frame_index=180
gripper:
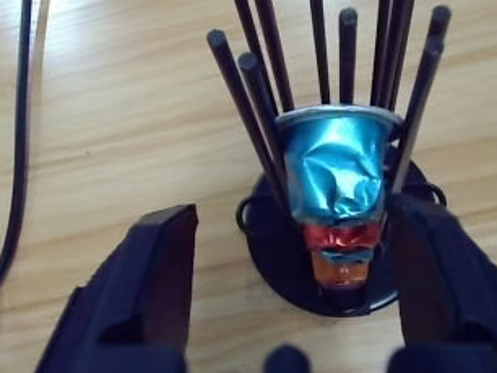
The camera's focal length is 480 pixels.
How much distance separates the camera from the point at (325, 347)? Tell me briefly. The point at (325, 347) sits 26.1 cm from the camera.
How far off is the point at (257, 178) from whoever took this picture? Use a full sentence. The distance from the camera to the point at (257, 178) is 30.3 cm.
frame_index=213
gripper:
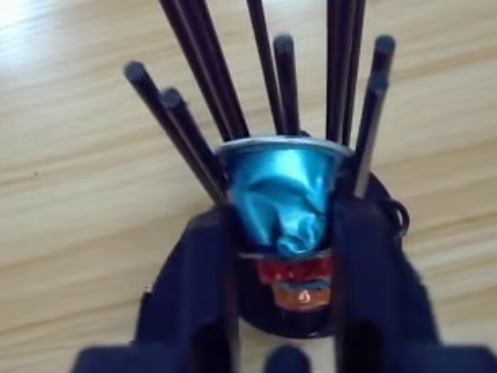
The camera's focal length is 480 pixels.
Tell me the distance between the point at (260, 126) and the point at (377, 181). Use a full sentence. Going straight from the point at (260, 126) to the point at (377, 181) covers 8.0 cm.
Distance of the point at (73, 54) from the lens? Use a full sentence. The z-distance from the camera to the point at (73, 54) is 34.2 cm.
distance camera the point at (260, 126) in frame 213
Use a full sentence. The point at (260, 126) in frame 213 lies at roughly 30.4 cm from the camera.
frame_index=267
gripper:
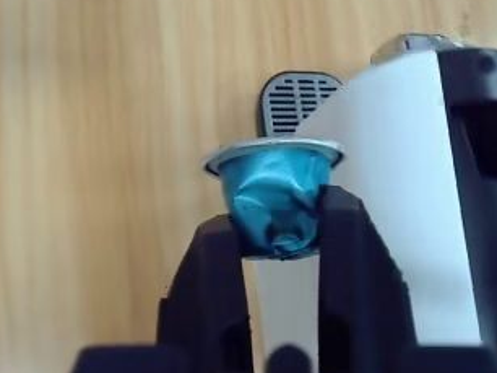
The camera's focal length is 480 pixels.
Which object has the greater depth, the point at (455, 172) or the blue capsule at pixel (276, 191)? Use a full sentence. Between the point at (455, 172) and the blue capsule at pixel (276, 191), the object deeper in the scene is the point at (455, 172).
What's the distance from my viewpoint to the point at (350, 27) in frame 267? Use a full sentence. Relative to the camera, the point at (350, 27) in frame 267 sits at a depth of 46.7 cm.
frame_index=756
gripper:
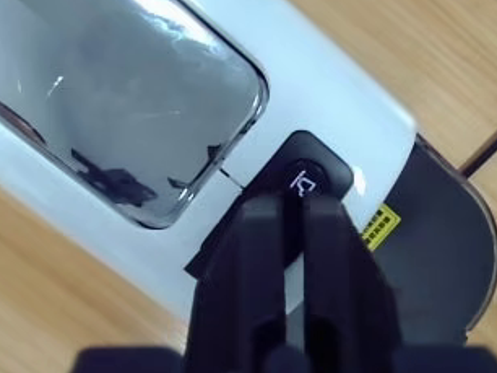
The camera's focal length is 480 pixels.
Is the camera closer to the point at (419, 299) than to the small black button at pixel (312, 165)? No.
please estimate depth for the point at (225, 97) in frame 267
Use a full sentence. The camera sees the point at (225, 97) in frame 267 at a depth of 41.5 cm.
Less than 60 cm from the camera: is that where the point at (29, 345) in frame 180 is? Yes.
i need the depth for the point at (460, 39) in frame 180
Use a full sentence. From the lens, the point at (460, 39) in frame 180 is about 31.2 cm away.
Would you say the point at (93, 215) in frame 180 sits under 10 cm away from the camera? No.
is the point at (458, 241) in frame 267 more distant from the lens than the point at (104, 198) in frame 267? No.
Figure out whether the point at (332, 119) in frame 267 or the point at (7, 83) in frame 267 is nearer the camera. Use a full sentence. Out of the point at (7, 83) in frame 267 and the point at (332, 119) in frame 267, closest to the camera is the point at (332, 119) in frame 267.
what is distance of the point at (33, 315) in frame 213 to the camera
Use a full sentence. The distance from the camera to the point at (33, 315) in frame 213 comes out to 28.2 cm.
